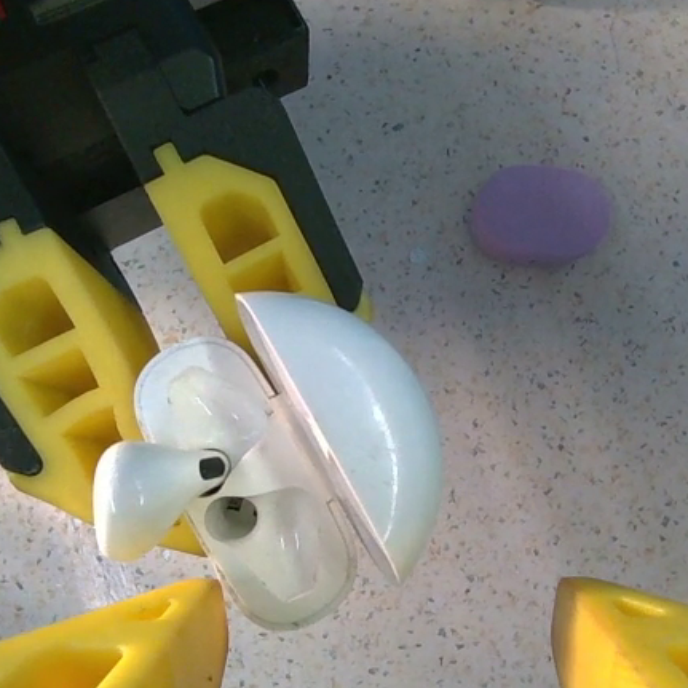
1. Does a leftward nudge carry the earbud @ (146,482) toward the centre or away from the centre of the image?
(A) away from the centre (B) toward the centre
(A)
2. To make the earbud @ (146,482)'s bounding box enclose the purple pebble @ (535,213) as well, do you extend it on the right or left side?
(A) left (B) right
(B)
